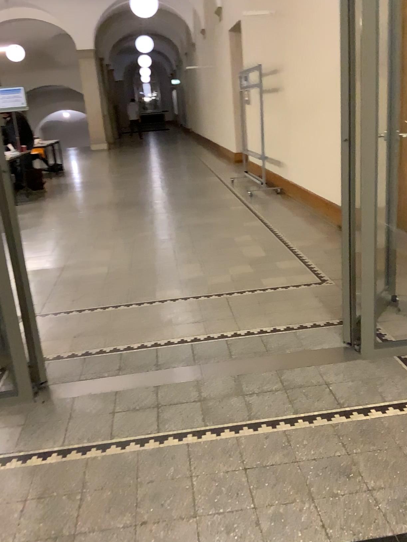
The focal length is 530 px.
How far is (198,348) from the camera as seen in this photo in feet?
9.88

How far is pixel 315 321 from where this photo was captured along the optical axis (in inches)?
127

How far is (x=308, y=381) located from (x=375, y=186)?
983 millimetres

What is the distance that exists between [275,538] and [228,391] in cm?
90

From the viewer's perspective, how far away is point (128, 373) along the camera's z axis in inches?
110

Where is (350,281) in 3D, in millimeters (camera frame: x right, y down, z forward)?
(736, 51, 2650)

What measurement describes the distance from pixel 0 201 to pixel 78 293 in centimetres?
169

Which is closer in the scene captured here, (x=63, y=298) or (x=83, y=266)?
(x=63, y=298)

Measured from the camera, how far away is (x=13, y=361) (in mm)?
2597

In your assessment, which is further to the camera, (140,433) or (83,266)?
(83,266)

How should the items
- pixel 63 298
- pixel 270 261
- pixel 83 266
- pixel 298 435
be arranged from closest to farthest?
pixel 298 435
pixel 63 298
pixel 270 261
pixel 83 266

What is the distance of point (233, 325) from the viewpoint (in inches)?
128

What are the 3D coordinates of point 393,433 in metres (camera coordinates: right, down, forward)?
(0.76, 0.65, 2.13)

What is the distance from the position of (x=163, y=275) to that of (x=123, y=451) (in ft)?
7.24

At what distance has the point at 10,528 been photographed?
1837 mm

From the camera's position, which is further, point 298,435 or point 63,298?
point 63,298

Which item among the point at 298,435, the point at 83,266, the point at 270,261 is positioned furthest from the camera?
the point at 83,266

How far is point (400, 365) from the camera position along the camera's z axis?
8.52ft

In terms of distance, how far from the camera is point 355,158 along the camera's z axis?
244cm

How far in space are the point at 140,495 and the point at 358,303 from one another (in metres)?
1.39

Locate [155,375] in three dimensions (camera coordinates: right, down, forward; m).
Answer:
(-0.24, 0.54, 2.75)

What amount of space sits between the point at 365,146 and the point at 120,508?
5.96 feet

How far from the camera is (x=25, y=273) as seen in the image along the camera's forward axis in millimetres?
2584
